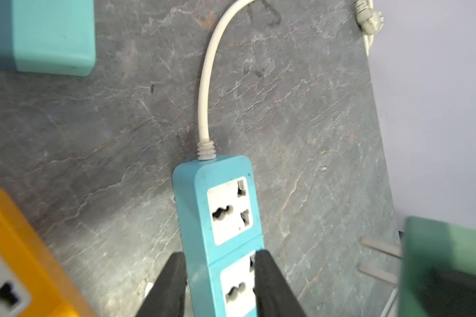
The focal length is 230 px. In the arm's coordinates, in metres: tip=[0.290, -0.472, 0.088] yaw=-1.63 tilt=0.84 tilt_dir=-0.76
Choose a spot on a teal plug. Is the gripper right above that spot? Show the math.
Teal plug: pixel (30, 23)
Where the gripper would land: (149, 231)
Error right in the image ≈ -0.068 m
Error up in the image ≈ 0.096 m
Image right, in the arm's axes = (cos(yaw), sin(yaw)) = (cos(-1.63), sin(-1.63)) = (-0.059, -0.998)
Image up, in the arm's axes = (-sin(yaw), cos(yaw)) = (0.998, -0.059)
Move = error right × image right + error up × image up = -0.068 × (-0.059, -0.998) + 0.096 × (0.998, -0.059) = (0.100, 0.062) m
Target = tip + move = (0.290, -0.472) + (0.100, 0.062) = (0.390, -0.410) m
Length of the move = √(0.100² + 0.062²) = 0.118 m
Lined up (within 0.02 m)? 0.118 ≥ 0.02, so no
